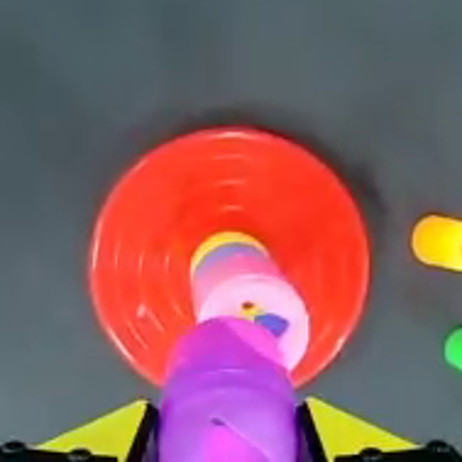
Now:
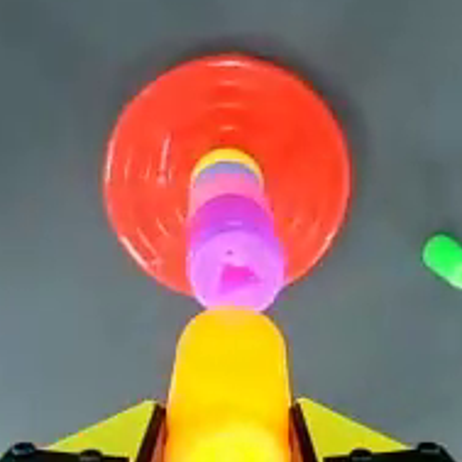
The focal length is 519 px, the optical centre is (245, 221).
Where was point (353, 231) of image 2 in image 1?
[369, 325]
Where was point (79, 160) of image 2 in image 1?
[63, 236]
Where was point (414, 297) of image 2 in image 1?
[433, 395]
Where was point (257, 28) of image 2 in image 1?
[268, 96]
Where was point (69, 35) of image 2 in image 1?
[60, 94]
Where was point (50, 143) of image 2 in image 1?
[31, 214]
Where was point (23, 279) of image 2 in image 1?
out of view
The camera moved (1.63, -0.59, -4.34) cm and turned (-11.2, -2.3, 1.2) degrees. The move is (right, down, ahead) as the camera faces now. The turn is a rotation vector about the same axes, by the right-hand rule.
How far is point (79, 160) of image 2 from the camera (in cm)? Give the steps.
Match in image 1: (63, 236)
Lens distortion: too large to triangulate
Depth by eye ≈ 35.9 cm
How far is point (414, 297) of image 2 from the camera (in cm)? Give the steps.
Match in image 1: (433, 395)
Lens distortion: too large to triangulate
Depth by eye ≈ 39.3 cm
